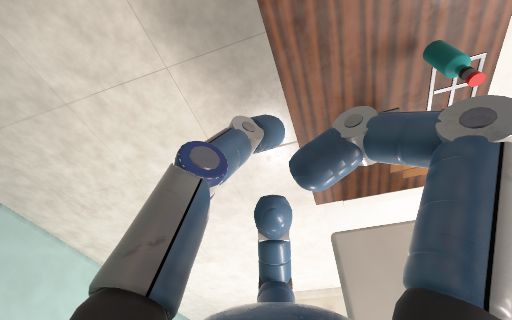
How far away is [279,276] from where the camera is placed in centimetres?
12.7

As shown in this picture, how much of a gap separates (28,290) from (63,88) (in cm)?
228.4

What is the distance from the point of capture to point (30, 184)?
7.489 feet

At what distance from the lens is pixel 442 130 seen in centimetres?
6.6

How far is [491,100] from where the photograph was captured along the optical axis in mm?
64

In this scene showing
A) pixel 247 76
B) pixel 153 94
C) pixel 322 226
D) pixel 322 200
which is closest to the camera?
pixel 322 200

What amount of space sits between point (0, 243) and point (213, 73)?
2.740 m

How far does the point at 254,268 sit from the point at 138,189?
1.897 meters

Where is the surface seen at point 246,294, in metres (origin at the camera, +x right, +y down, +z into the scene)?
(-0.151, 2.143, 3.952)

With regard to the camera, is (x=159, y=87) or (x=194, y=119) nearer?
(x=159, y=87)

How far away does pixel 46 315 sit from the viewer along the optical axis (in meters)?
2.637

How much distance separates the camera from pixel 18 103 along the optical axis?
1.711 meters

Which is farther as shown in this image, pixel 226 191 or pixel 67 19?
pixel 226 191

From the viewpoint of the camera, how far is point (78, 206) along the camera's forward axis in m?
2.491

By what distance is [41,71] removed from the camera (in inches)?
61.13

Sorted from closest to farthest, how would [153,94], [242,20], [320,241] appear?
[242,20] → [153,94] → [320,241]

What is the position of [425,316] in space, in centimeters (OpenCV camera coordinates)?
(3.0, 2.8, 4.4)

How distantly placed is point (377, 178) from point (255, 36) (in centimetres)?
98.4

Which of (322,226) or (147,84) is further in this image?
(322,226)

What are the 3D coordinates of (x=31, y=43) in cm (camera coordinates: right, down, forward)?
(-130.4, -67.7, 144.1)

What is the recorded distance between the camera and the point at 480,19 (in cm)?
65.5

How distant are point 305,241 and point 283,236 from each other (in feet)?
9.511

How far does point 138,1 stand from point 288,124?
1.125 metres
